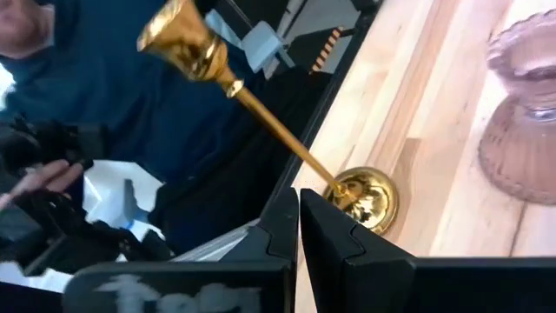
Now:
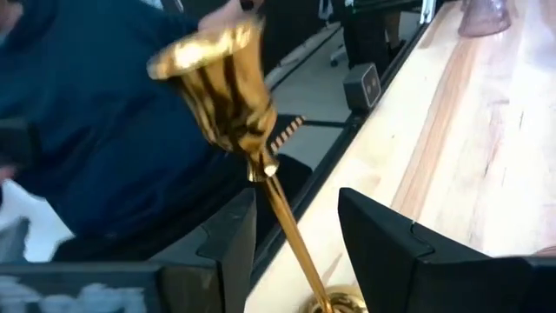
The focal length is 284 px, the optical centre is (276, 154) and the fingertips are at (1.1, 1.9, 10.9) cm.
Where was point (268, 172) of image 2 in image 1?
[236, 86]
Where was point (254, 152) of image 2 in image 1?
[219, 76]
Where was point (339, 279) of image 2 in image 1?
[354, 164]
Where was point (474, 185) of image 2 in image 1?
[475, 56]
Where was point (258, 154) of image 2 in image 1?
[224, 76]
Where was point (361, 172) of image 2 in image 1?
[370, 71]
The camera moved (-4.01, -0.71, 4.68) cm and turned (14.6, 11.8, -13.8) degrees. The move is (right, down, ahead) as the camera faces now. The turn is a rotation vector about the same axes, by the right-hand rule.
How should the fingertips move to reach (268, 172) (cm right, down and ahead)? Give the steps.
Same point in image 1: (236, 86)
Lens distortion: small
Without the rotation = (236, 86) rotated by (-14.6, -11.8, 13.8) degrees = (186, 143)
Shift in x = 186 - 268 = -82 px
Pixels from centre = 186 - 276 = -90 px
Depth = (focal length * move right - pixels from centre * move ahead) / shift = (284 * (-4.01) - (-90) * 4.68) / (-82) = (-1138.84 - (-421.2)) / (-82) = -717.64 / (-82) = 8.8 cm
Right of the camera = (x - centre x) * depth / focal length = (268 - 276) * 8.8 / 284 = -0.2 cm
Down from the camera = (y - centre y) * depth / focal length = (172 - 154) * 8.8 / 284 = 0.6 cm
Offset = (right, down, depth) - fingertips = (-0.2, 0.6, 8.8) - (1.1, 1.9, 10.9) = (-1.3, -1.3, -2.1) cm
Would the fingertips close on that exact spot? no
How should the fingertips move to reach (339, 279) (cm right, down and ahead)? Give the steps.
Same point in image 1: (354, 164)
Lens distortion: small
Without the rotation = (354, 164) rotated by (-14.6, -11.8, 13.8) degrees = (283, 249)
Shift in x = 283 - 339 = -56 px
Pixels from centre = 283 - 276 = 7 px
Depth = (focal length * move right - pixels from centre * move ahead) / shift = (284 * (-4.01) - 7 * 4.68) / (-56) = (-1138.84 - 32.76) / (-56) = -1171.6 / (-56) = 20.9 cm
Right of the camera = (x - centre x) * depth / focal length = (339 - 276) * 20.9 / 284 = 4.6 cm
Down from the camera = (y - centre y) * depth / focal length = (279 - 154) * 20.9 / 284 = 9.2 cm
Offset = (right, down, depth) - fingertips = (4.6, 9.2, 20.9) - (1.1, 1.9, 10.9) = (3.5, 7.3, 10.0) cm
Would the fingertips close on that exact spot? no
